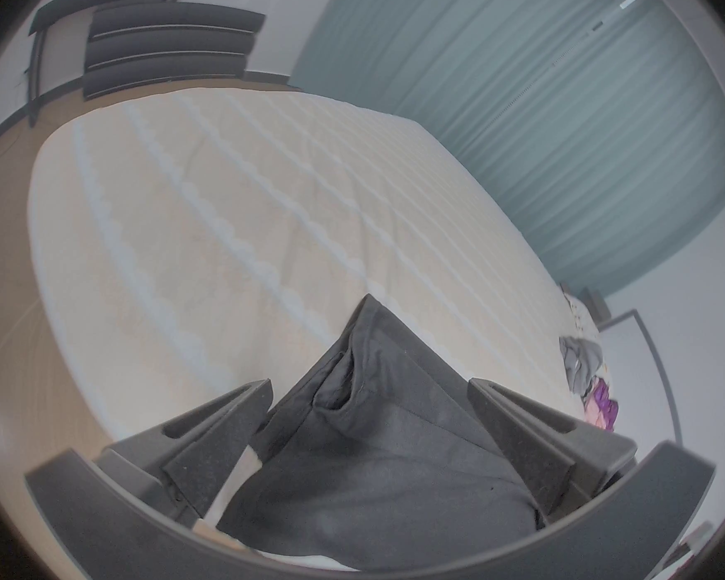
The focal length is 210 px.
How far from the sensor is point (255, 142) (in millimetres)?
230

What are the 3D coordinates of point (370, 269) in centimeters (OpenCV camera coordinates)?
(0.9, -2.2, 23.4)

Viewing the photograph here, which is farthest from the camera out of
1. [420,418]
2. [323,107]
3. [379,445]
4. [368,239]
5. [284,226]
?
[323,107]

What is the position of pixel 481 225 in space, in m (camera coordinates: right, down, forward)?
(0.356, -0.192, 0.572)

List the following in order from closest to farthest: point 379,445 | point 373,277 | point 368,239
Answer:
1. point 379,445
2. point 373,277
3. point 368,239

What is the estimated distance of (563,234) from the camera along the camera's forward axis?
1.15m

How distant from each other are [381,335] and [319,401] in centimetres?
7.5

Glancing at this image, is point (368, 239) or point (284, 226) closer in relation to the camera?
point (284, 226)

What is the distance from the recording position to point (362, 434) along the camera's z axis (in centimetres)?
13.8

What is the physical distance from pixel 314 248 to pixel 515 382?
369 millimetres

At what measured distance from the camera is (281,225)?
0.20 meters

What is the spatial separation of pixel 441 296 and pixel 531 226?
5.102 feet

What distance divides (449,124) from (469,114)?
0.491 ft

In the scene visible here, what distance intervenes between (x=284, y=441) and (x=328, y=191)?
0.26 m

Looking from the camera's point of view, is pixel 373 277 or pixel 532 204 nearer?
pixel 373 277

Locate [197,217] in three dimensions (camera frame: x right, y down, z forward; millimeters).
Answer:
(-141, -60, 151)

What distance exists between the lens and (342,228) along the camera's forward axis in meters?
0.24

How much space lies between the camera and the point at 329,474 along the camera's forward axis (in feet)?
0.36

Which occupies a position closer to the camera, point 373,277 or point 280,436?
point 280,436

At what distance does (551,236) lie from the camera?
1.22m

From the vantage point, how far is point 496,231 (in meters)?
0.66

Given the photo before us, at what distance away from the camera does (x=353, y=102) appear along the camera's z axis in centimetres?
133.6

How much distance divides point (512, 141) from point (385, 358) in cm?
161.8
